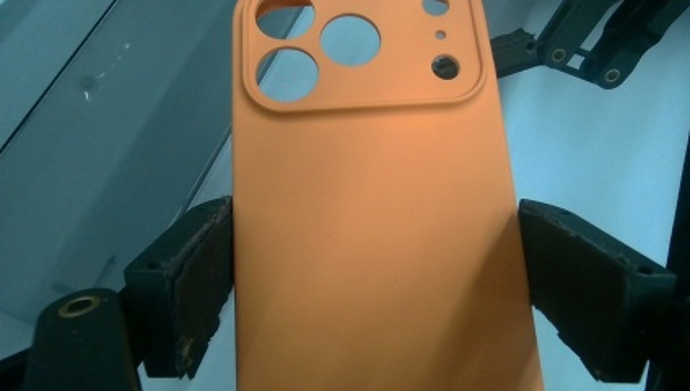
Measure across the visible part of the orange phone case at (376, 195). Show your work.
Actual size ≈ 7.0 cm
Edges: (235, 195), (513, 195)
Size in the image = 513 - 235 = 278 px
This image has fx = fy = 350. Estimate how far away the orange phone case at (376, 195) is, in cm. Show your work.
Depth = focal length * actual size / size in the image = 350 * 7.0 / 278 = 8.8 cm
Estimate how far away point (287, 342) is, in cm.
8.2
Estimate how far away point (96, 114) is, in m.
0.183
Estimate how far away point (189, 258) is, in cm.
6.8
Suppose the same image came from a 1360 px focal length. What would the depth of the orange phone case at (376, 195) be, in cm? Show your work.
Depth = focal length * actual size / size in the image = 1360 * 7.0 / 278 = 34.2 cm
